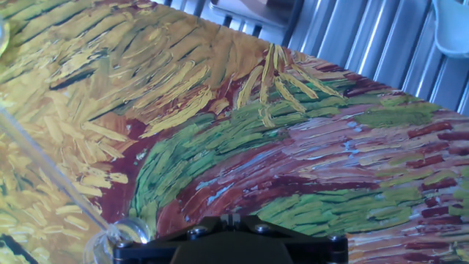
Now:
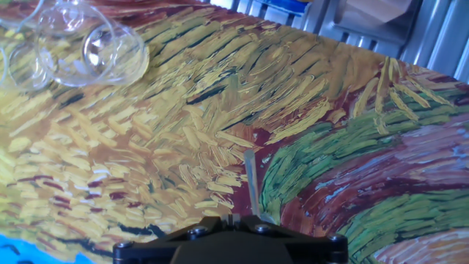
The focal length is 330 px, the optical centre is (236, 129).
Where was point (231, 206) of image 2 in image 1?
[99, 211]
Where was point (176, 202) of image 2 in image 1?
[34, 207]
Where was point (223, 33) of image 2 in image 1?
[95, 11]
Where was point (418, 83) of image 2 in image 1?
[305, 72]
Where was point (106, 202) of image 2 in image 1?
out of view
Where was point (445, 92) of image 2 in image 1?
[334, 82]
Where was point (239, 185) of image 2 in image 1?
[109, 186]
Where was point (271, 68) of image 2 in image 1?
[147, 52]
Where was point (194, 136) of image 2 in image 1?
[57, 128]
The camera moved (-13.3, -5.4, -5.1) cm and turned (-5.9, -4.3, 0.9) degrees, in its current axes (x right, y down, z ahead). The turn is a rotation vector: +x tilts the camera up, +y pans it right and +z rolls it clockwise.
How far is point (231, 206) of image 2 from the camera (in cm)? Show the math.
Match in image 1: (99, 211)
Lens distortion: small
Corrected for the turn = (99, 211) rotated by (5.9, 4.3, -0.9) degrees = (131, 176)
Shift in x = 131 − 231 = -100 px
Pixels from centre = 131 − 236 = -105 px
Depth = (focal length × move right − pixels from centre × move ahead) ÷ shift = (330 × (-13.3) − (-105) × (-5.1)) ÷ (-100) = (-4389 − 535.5) ÷ (-100) = -4924.5 ÷ (-100) = 49.2 cm
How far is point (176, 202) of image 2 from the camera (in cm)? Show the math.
Match in image 1: (34, 207)
Lens distortion: small
Corrected for the turn = (34, 207) rotated by (5.9, 4.3, -0.9) degrees = (71, 172)
Shift in x = 71 − 176 = -105 px
Pixels from centre = 71 − 236 = -165 px
Depth = (focal length × move right − pixels from centre × move ahead) ÷ shift = (330 × (-13.3) − (-165) × (-5.1)) ÷ (-105) = (-4389 − 841.5) ÷ (-105) = -5230.5 ÷ (-105) = 49.8 cm
